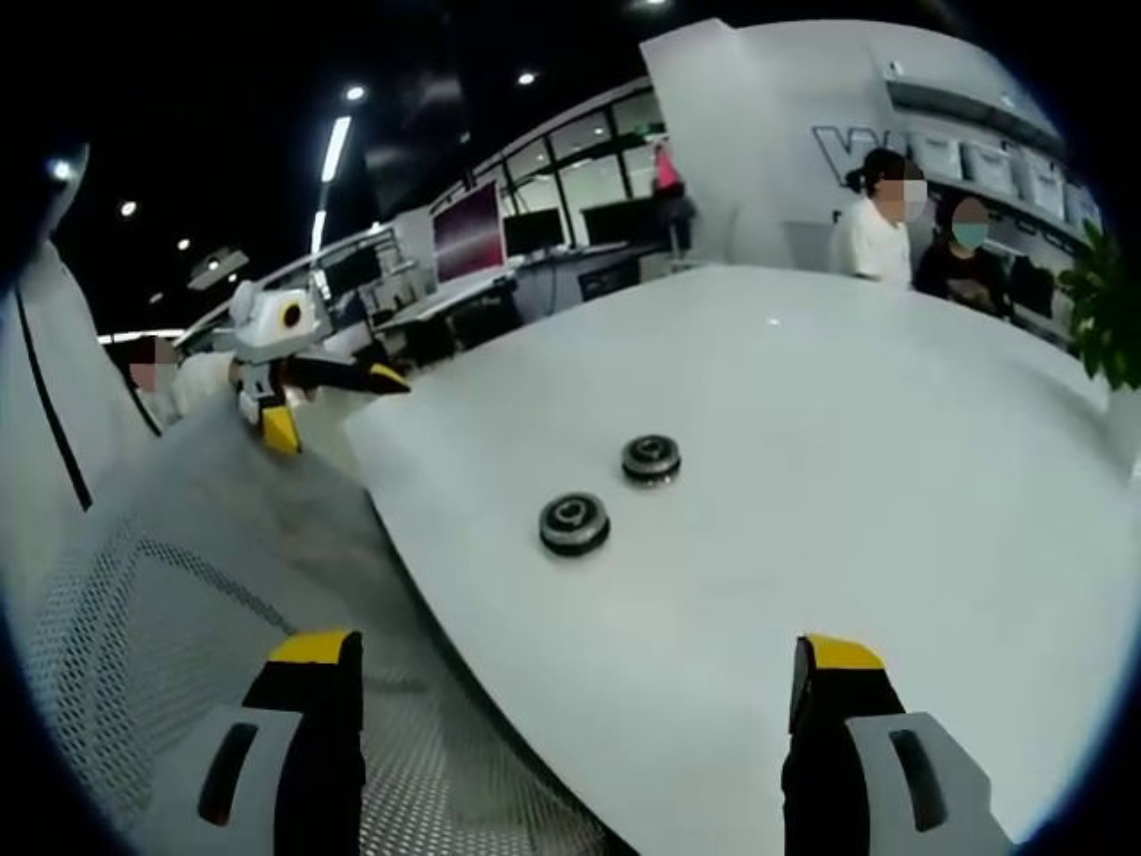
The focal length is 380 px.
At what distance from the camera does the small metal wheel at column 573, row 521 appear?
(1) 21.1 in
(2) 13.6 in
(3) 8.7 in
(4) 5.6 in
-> (3)
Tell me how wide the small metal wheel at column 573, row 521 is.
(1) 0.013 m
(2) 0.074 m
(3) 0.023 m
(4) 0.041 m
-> (4)
